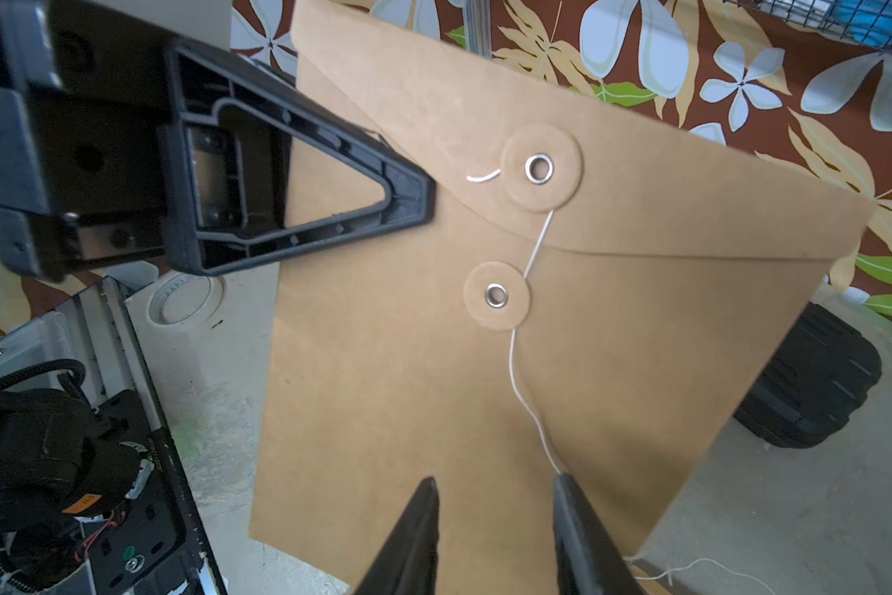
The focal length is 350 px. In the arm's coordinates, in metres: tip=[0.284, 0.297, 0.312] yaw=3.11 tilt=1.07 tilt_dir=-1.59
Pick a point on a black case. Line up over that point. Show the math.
Black case: pixel (820, 374)
Where the gripper would land: (500, 517)
Error right in the picture ≈ 0.312 m
Error up in the picture ≈ 0.127 m
Picture right, in the arm's axes = (cos(yaw), sin(yaw)) = (cos(3.11), sin(3.11)) = (-1.000, 0.032)
Picture up, in the arm's axes = (-sin(yaw), cos(yaw)) = (-0.032, -1.000)
Move = error right × picture right + error up × picture up = 0.312 × (-1.000, 0.032) + 0.127 × (-0.032, -1.000) = (-0.316, -0.117) m
New position = tip + move = (0.284, 0.297) + (-0.316, -0.117) = (-0.032, 0.180) m
Distance to move = √((-0.316)² + (-0.117)²) = 0.337 m
Lined up to begin with (within 0.02 m)? 0.337 ≥ 0.02, so no
